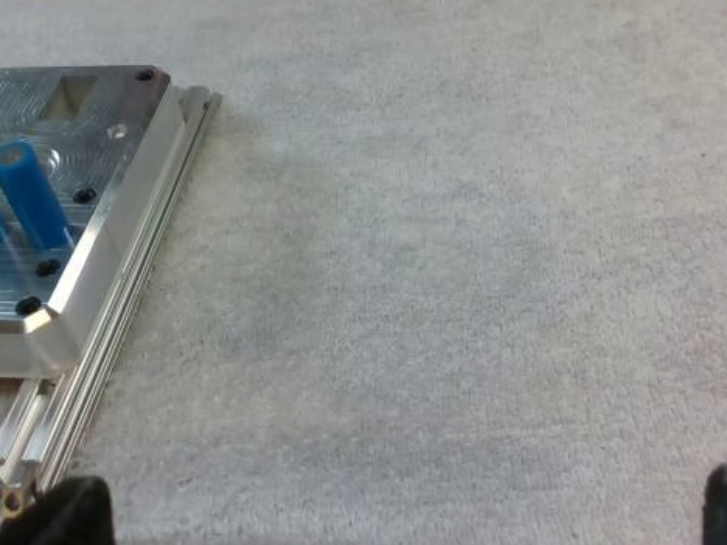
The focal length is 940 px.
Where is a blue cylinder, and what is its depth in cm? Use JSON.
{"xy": [16, 168], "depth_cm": 39.0}
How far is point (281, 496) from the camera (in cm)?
38.0
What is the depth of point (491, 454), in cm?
38.1
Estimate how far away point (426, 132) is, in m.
0.532
